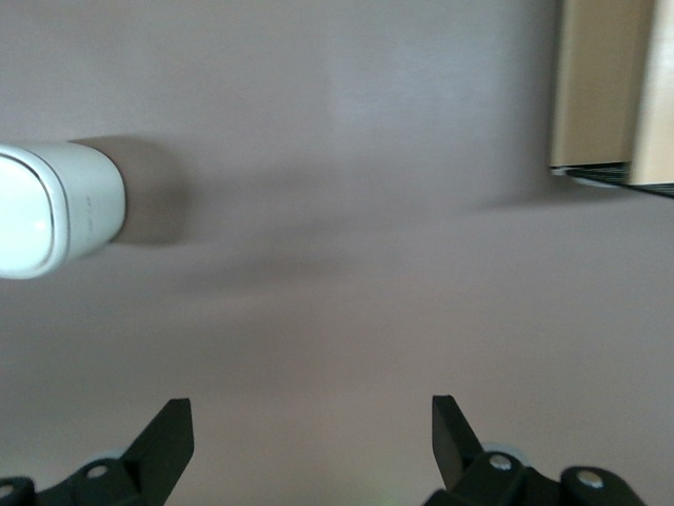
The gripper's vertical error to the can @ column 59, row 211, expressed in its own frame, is 64 mm up.
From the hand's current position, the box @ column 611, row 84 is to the right.
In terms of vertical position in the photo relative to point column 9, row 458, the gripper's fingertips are further up.
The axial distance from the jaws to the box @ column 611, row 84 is 226 mm.
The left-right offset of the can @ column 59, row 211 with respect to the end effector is 265 mm to the left.
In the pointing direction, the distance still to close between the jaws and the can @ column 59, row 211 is 243 mm.
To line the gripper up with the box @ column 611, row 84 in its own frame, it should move 247 mm to the right and 175 mm up.
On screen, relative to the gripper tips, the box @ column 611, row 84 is higher.
